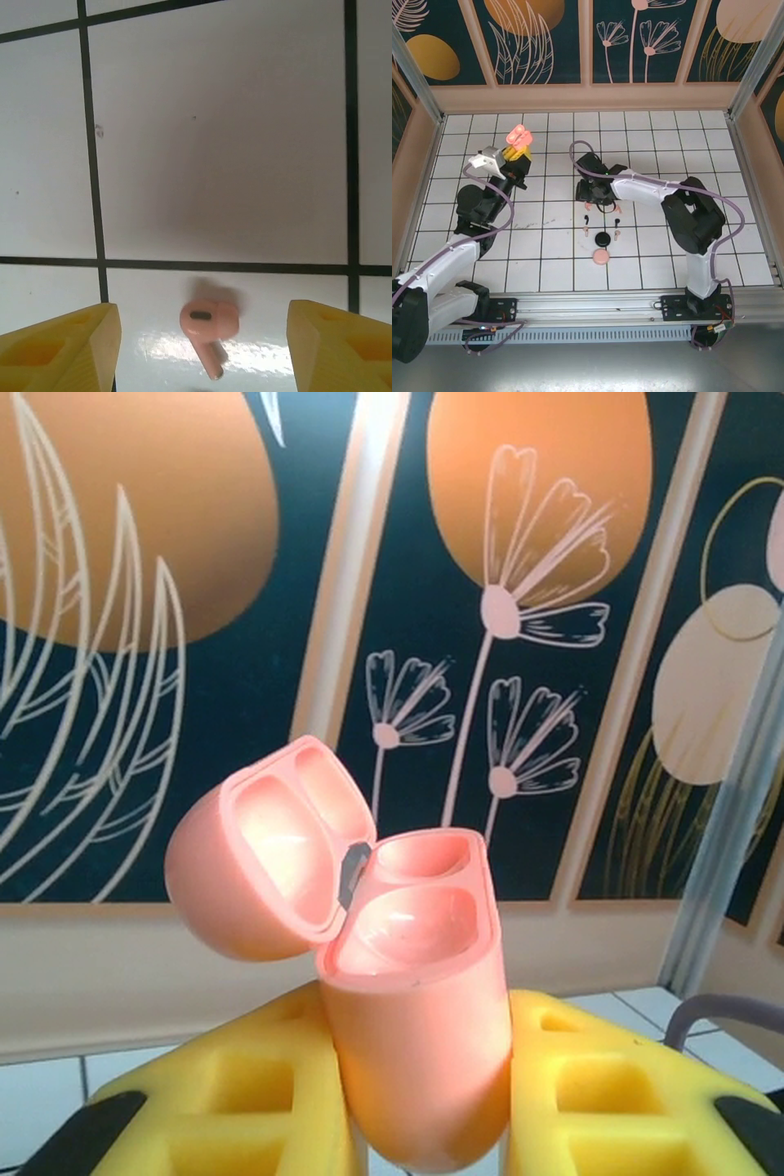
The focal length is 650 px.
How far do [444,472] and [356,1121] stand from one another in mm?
559

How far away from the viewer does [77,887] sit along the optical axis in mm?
505

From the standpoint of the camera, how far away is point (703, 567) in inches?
27.98

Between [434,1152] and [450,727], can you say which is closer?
[434,1152]

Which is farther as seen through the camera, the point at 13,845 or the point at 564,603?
the point at 564,603

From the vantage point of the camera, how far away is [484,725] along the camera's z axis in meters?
0.636

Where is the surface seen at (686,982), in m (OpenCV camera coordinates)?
(0.414, 0.278, 0.882)

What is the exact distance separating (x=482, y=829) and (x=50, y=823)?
1.297ft

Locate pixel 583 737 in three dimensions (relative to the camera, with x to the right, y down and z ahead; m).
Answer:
(0.211, -0.051, 0.702)

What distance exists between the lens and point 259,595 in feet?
1.649

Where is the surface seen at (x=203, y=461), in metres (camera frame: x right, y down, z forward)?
(-0.132, -0.227, 0.459)

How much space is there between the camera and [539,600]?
2.041 feet

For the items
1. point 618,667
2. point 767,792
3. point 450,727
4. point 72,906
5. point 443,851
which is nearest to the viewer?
point 443,851

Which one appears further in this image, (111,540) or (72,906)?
(72,906)

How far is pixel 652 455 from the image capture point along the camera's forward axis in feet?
2.076

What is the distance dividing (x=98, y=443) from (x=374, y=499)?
0.201m

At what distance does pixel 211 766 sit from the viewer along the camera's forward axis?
1.724ft

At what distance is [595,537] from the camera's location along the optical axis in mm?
631

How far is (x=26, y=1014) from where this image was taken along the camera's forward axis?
20.21 inches

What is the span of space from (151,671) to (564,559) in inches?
15.59

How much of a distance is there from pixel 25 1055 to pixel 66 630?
0.321 metres

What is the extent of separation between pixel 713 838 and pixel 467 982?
0.901 metres

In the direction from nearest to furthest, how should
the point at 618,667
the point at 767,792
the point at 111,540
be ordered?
the point at 111,540 → the point at 618,667 → the point at 767,792
